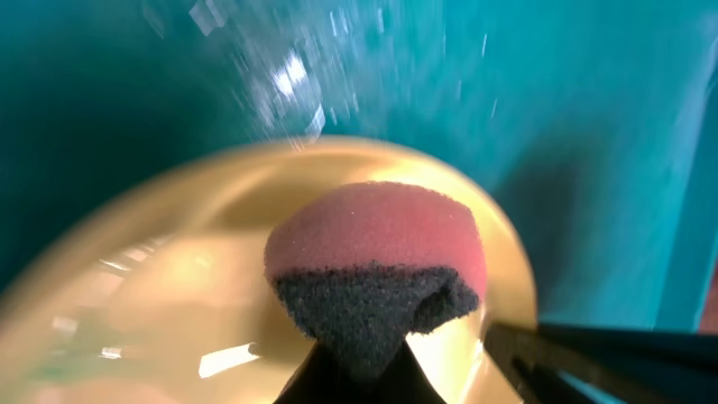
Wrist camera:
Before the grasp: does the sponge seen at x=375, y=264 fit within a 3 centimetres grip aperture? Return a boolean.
False
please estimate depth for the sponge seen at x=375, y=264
About 7.0 centimetres.
